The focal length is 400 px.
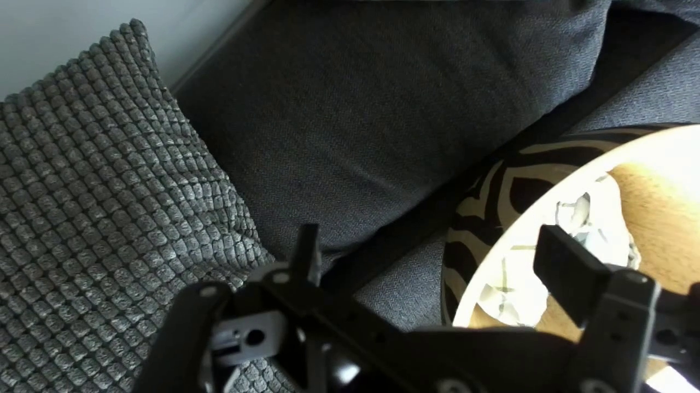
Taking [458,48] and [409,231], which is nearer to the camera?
[458,48]

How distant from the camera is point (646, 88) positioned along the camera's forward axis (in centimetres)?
44.9

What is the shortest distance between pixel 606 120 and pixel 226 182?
41.3 centimetres

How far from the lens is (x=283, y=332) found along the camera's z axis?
116mm

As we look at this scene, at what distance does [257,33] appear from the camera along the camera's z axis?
17.51 inches

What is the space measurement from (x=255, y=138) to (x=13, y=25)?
1.081 ft

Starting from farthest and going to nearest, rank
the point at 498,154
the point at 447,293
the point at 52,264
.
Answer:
the point at 498,154 > the point at 447,293 > the point at 52,264

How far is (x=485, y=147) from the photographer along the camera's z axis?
432mm

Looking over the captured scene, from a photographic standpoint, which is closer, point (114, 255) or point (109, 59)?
point (114, 255)

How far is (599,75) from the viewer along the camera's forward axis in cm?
45.6

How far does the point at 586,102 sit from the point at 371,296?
1.082 ft

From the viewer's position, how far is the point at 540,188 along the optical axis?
0.276 meters

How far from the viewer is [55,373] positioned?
0.796 feet

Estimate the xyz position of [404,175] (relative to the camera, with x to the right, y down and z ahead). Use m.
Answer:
(0.054, -0.024, 0.418)

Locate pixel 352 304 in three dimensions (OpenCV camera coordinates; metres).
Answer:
(0.000, 0.026, 0.096)

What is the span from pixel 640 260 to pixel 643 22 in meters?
0.270

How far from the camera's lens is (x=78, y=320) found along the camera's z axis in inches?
10.05

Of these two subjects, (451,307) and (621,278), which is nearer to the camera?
(621,278)

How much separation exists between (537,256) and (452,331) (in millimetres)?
82

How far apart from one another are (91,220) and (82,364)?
3.61 inches

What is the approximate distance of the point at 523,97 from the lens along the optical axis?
1.359 ft

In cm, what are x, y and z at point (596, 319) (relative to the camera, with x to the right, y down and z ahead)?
(5.5, 2.7, 9.1)

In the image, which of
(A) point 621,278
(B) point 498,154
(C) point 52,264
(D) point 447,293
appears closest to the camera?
(A) point 621,278
